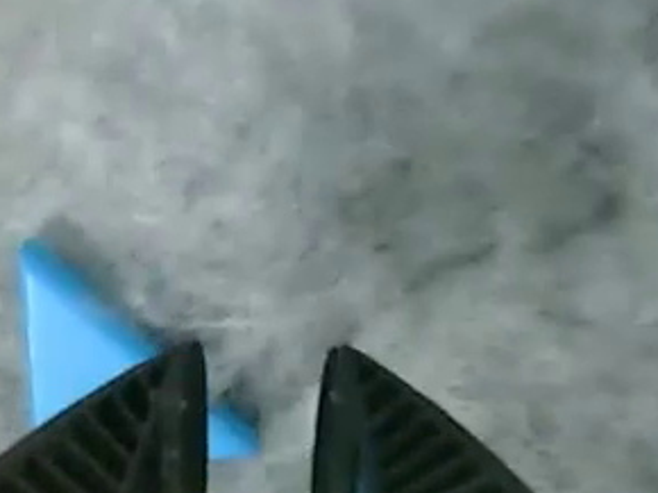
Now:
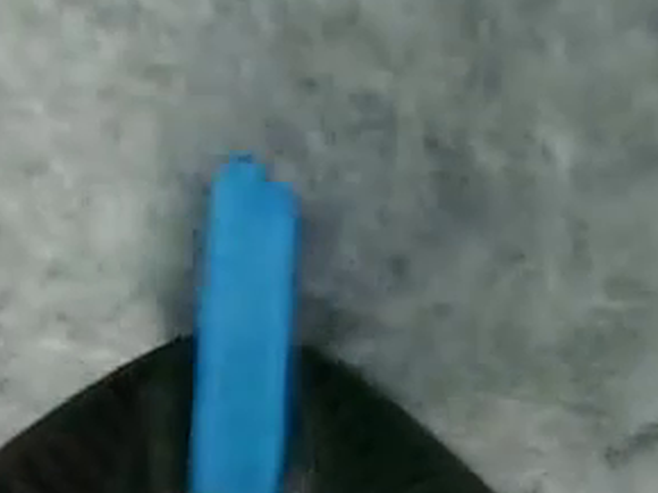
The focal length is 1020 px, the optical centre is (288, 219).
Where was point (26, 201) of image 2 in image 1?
out of view
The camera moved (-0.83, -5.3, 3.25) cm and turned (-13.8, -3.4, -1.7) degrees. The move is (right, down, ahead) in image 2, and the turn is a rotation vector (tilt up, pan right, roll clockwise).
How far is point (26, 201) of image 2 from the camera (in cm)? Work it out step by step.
Match in image 1: out of view, so can't triangulate
Depth by eye: about 10.9 cm
